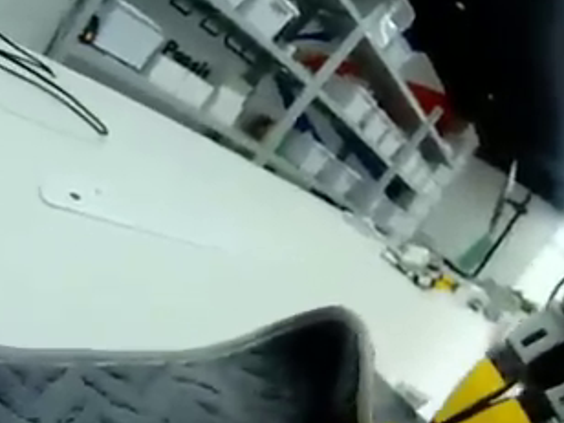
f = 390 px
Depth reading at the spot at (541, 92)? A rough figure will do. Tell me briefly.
About 3.08 m from the camera.

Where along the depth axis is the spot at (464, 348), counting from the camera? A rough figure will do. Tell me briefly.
Somewhere near 0.65 m.

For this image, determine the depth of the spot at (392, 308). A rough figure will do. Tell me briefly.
Somewhere near 0.59 m.

